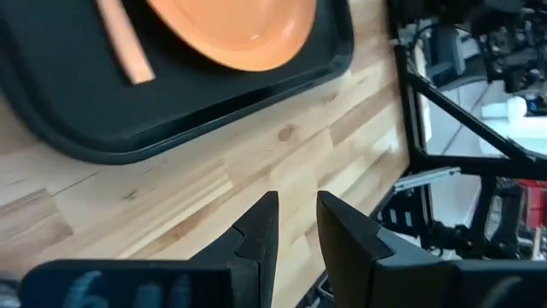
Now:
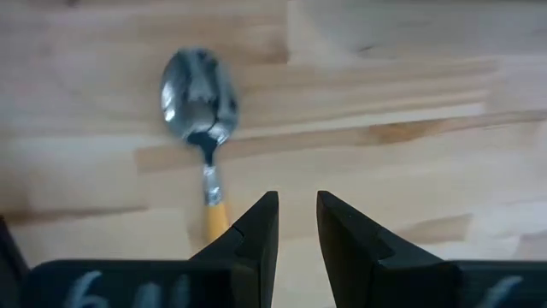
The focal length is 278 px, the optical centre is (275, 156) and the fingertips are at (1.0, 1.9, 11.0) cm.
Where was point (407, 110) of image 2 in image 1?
[183, 211]
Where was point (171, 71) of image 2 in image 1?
out of view
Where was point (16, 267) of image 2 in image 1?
out of view
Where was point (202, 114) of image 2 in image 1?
out of view
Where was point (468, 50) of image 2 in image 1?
[201, 161]
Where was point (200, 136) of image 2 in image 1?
out of view
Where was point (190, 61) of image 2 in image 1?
out of view
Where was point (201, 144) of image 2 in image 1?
out of view
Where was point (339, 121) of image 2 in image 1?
[137, 244]
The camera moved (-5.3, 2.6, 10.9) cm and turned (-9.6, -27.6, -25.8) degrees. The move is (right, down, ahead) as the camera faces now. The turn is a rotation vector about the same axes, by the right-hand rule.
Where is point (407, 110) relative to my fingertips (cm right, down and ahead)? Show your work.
Same point in image 1: (183, 211)
Lens distortion: small
Corrected for the turn = (183, 211) rotated by (9.6, 27.6, 25.8) degrees = (313, 149)
Parallax in x = 313 - 407 = -94 px
Pixels from centre = 313 - 275 = 38 px
Depth = (focal length × move right - pixels from centre × move ahead) / parallax = (278 × (-5.3) - 38 × 10.9) / (-94) = (-1473.4 - 414.2) / (-94) = -1887.6 / (-94) = 20.1 cm
Right of the camera = (x - centre x) × depth / focal length = (407 - 275) × 20.1 / 278 = 9.5 cm
Down from the camera = (y - centre y) × depth / focal length = (110 - 156) × 20.1 / 278 = -3.3 cm
Offset = (right, down, depth) - fingertips = (9.5, -3.3, 20.1) - (1.0, 1.9, 11.0) = (8.5, -5.2, 9.1) cm
Is that point where the fingertips would close? no
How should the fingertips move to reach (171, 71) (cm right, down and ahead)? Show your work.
Same point in image 1: out of view, so can't triangulate
Depth ≈ 14.1 cm
Right of the camera = (x - centre x) × depth / focal length = (171 - 275) × 14.1 / 278 = -5.3 cm
Down from the camera = (y - centre y) × depth / focal length = (71 - 156) × 14.1 / 278 = -4.3 cm
Offset = (right, down, depth) - fingertips = (-5.3, -4.3, 14.1) - (1.0, 1.9, 11.0) = (-6.3, -6.2, 3.1) cm
Is that point where the fingertips would close? no
